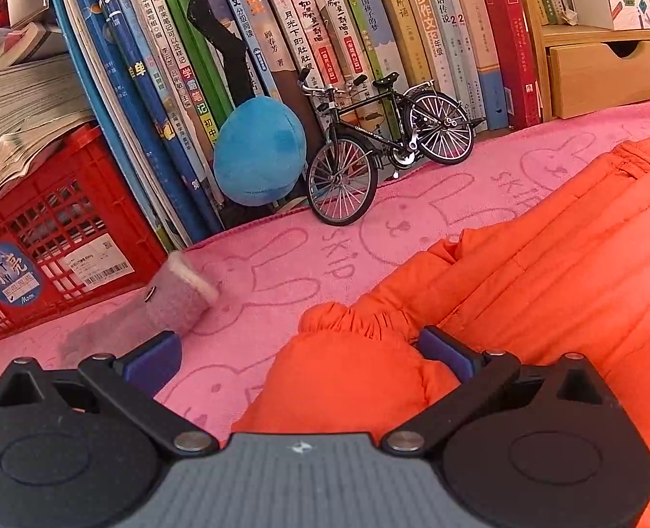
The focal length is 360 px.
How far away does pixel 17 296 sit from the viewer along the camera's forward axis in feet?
0.902

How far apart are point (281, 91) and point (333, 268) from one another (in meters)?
0.144

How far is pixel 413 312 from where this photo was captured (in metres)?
0.149

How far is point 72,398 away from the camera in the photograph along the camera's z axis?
0.240 ft

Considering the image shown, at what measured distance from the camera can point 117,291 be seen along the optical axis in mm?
282

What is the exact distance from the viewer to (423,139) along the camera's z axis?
0.862 feet

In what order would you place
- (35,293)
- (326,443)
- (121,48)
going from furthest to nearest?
1. (35,293)
2. (121,48)
3. (326,443)

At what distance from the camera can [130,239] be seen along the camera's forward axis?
10.07 inches

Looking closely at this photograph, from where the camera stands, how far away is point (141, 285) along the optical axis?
0.912ft

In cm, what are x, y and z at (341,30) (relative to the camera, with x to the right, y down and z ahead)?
(1.5, -17.8, 23.7)

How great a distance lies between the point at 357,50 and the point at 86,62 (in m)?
0.208

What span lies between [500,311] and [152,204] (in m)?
0.253

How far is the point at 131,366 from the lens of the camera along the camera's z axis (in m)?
0.087

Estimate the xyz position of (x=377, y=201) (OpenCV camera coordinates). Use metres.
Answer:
(0.038, -0.046, 0.260)

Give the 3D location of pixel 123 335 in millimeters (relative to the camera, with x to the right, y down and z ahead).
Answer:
(-120, 44, 190)

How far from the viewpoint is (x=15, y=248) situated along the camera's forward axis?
24.5 cm

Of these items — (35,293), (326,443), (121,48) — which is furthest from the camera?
(35,293)

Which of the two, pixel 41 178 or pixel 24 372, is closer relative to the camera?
pixel 24 372

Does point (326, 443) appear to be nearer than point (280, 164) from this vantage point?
Yes

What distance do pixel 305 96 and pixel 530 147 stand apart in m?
0.189

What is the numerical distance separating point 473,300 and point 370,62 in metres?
0.217

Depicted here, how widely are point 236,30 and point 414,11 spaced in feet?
0.484

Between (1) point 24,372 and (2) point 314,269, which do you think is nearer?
(1) point 24,372
